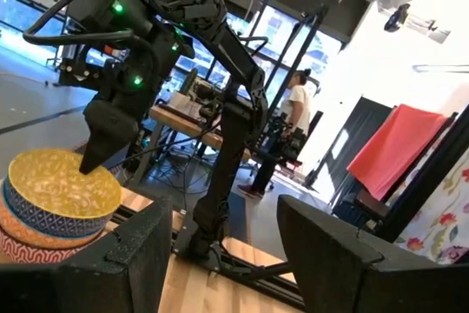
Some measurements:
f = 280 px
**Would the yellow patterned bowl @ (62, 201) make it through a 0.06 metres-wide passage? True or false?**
False.

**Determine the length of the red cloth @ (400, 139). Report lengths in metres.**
1.05

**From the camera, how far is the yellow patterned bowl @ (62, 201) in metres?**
0.34

